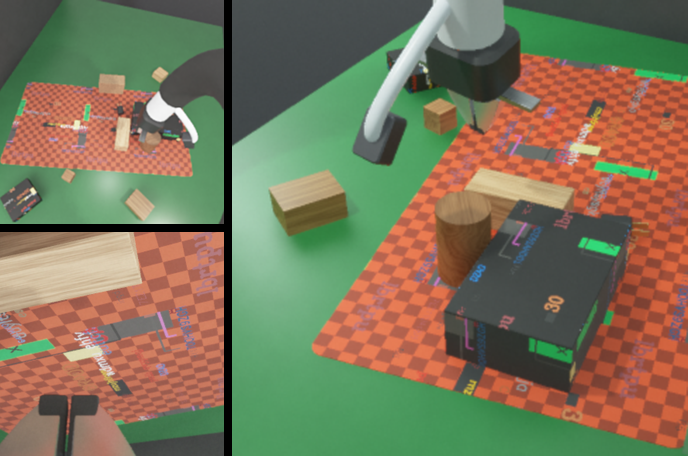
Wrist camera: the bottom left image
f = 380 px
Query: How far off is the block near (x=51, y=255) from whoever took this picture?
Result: 18.3 cm
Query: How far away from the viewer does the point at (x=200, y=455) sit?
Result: 64.5 cm
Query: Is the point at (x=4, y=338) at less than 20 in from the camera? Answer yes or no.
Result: yes
